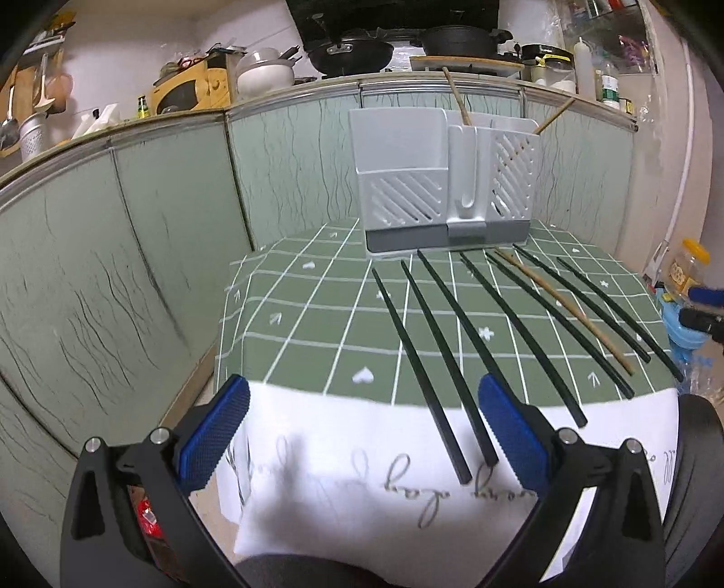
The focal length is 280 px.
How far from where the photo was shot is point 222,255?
80.0 centimetres

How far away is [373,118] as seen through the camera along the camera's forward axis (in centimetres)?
25.9

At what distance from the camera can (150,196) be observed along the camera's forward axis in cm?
48.4

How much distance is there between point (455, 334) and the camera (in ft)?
0.73

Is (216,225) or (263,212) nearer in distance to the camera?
(216,225)

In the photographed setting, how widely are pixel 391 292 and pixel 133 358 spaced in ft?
1.97

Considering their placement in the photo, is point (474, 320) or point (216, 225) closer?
point (474, 320)

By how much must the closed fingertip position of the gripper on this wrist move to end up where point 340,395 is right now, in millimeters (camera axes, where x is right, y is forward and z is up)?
(-15, 55, -30)

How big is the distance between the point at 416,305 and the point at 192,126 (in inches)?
30.89

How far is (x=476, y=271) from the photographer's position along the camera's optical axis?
0.29m

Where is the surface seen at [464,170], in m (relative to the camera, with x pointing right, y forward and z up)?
(0.120, 0.284, 0.153)

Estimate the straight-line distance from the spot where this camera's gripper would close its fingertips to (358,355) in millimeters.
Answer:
86

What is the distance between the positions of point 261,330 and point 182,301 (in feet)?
1.82

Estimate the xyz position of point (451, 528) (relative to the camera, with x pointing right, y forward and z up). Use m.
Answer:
(0.047, 0.104, -0.119)

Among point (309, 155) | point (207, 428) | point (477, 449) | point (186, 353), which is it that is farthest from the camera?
point (309, 155)

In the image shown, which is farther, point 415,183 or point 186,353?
point 186,353

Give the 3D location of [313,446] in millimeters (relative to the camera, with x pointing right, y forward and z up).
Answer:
(-30, 153, -89)

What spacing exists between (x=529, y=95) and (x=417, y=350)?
0.76 m

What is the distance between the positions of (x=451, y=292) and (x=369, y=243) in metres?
0.12

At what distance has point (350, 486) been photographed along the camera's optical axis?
0.424 ft

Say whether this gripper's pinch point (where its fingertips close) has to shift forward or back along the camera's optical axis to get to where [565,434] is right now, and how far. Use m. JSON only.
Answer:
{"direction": "back", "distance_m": 0.070}

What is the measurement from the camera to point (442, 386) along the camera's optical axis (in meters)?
0.18

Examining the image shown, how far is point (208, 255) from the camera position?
28.89 inches

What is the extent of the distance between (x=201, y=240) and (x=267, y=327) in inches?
24.42

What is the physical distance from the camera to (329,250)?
1.207 feet

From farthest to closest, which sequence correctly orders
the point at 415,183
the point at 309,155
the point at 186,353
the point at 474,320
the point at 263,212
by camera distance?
1. the point at 263,212
2. the point at 309,155
3. the point at 186,353
4. the point at 415,183
5. the point at 474,320

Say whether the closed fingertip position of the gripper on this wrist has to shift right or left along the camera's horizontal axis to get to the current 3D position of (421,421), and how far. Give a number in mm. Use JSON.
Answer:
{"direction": "right", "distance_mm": 37}
